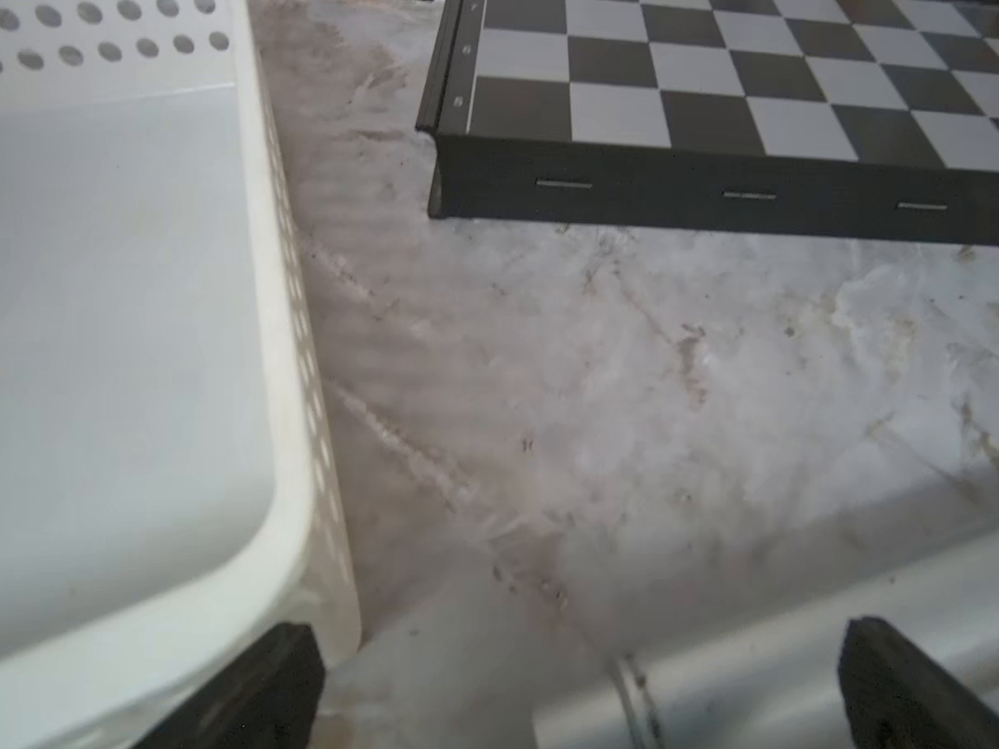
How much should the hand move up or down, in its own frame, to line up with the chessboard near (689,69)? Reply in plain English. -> The TCP, moving up or down in the tool frame to center on the chessboard near (689,69), needs to go 7.5 centimetres up.
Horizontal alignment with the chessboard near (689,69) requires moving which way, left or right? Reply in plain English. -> Measured against the claw, the chessboard near (689,69) lies right.
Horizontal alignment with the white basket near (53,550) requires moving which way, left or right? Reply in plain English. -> Measured against the claw, the white basket near (53,550) lies left.
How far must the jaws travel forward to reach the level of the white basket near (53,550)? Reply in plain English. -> The along-axis distance from the fingertips to the white basket near (53,550) works out to 4.5 centimetres.
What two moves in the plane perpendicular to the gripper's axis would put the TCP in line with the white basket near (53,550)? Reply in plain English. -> In gripper coordinates, pointing the fingers straight at the white basket near (53,550) calls for a shift of 14.3 centimetres left and 2.7 centimetres down.
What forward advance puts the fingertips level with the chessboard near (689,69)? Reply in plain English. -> Along the gripper's pointing direction, the chessboard near (689,69) lies ahead of the fingertips by 21.8 centimetres.
